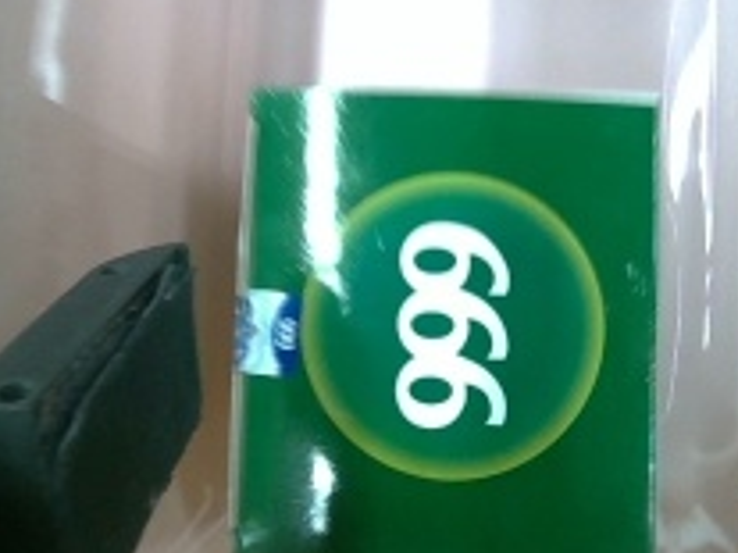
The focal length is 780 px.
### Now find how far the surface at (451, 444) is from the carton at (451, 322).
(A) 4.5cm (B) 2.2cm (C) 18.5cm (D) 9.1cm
(B)

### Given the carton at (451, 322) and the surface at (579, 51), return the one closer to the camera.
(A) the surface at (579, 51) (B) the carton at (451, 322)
(B)

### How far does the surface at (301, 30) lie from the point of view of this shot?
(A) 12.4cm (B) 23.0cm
(B)

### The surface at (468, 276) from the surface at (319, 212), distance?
3.0cm

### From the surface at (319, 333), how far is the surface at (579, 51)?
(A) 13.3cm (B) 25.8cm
(A)

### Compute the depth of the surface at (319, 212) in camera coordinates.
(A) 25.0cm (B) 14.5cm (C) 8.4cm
(B)

